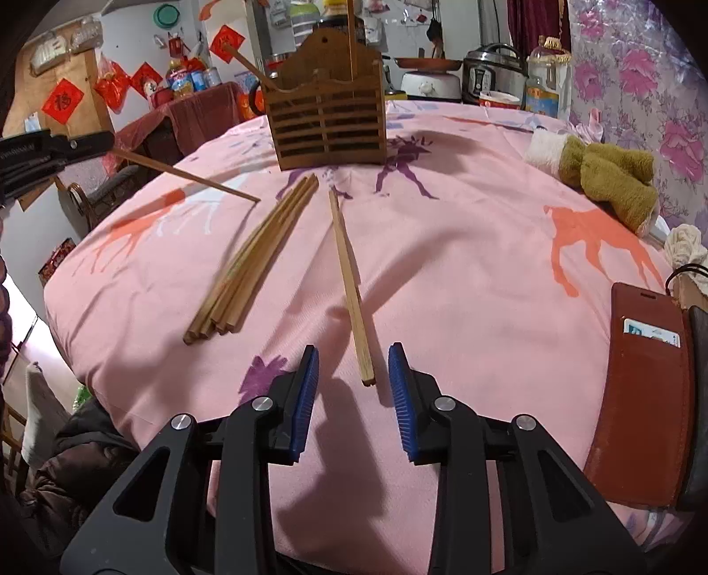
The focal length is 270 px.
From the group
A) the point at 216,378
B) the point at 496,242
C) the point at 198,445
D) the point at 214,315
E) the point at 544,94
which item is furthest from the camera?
the point at 544,94

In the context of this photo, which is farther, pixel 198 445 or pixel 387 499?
pixel 387 499

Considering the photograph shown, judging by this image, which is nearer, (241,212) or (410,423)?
(410,423)

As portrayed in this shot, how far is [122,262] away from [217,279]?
185 mm

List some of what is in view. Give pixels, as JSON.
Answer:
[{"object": "brown phone case", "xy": [641, 389]}]

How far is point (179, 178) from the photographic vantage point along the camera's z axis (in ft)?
1.401

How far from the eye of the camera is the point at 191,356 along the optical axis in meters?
0.146

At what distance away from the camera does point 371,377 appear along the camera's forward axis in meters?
0.125

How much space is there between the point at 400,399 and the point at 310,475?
0.190ft

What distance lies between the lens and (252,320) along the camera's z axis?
0.162 metres

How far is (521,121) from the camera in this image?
0.473 meters

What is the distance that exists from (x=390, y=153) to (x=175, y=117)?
171.4cm

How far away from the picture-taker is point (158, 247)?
25.0cm

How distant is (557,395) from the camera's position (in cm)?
10.1

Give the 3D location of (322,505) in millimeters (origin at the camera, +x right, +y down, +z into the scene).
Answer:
(-13, 92, 85)

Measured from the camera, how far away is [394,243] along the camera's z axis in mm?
192

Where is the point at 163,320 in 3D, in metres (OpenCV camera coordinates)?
(-0.146, 0.029, 0.171)

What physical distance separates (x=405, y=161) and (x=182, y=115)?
179.0 cm
